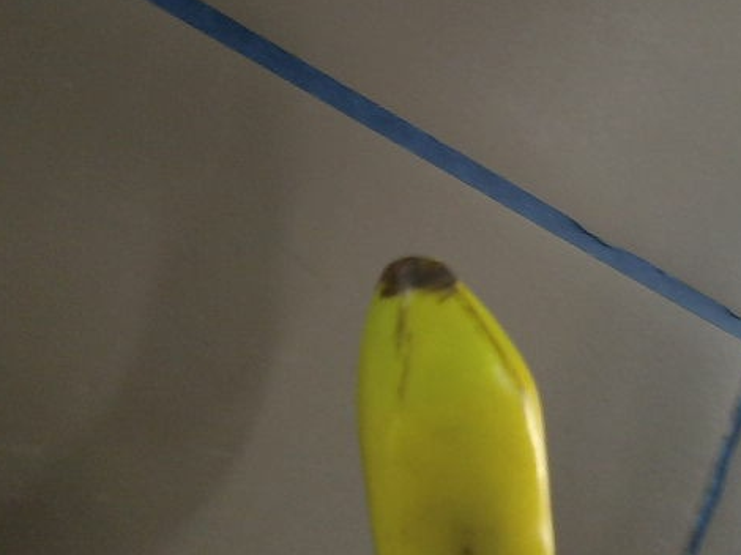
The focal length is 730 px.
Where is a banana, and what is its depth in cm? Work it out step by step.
Location: (450, 415)
Edges: (361, 443), (542, 427)
Size in the image = √((542 - 361)² + (443 - 427)²) = 182 px
Actual size ≈ 4.0 cm
Depth = focal length · actual size / size in the image = 730 · 4.0 / 182 = 16.0 cm
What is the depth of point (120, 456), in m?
0.25
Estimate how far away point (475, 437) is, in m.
0.15
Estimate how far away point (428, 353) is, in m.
0.16
